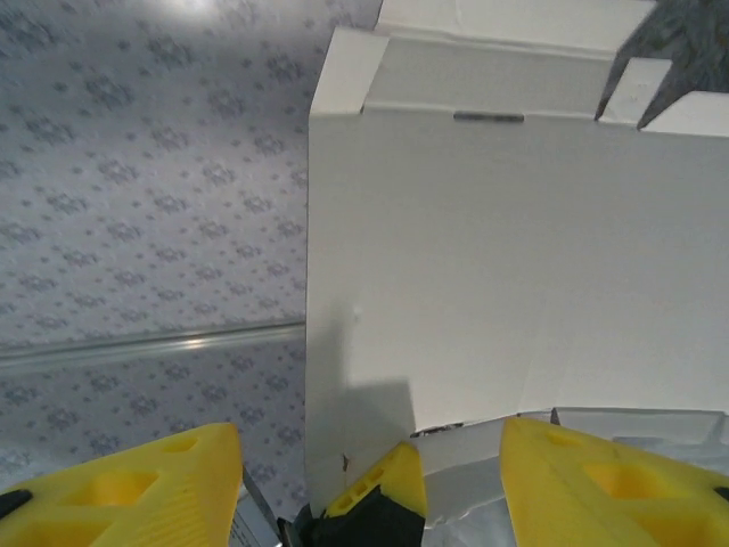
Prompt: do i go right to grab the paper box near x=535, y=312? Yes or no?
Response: Yes

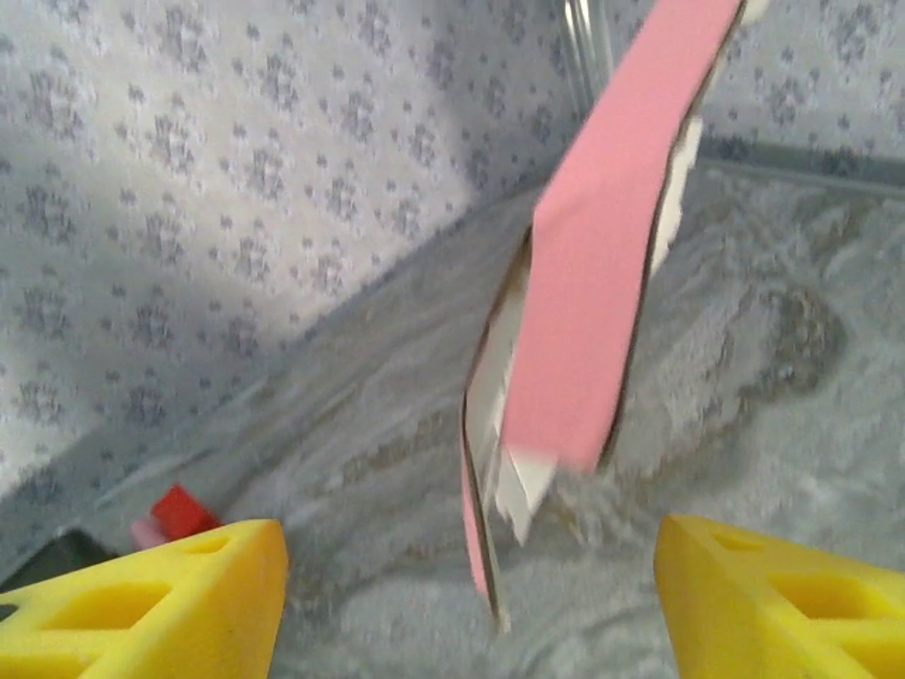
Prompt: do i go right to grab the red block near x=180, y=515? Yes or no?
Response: No

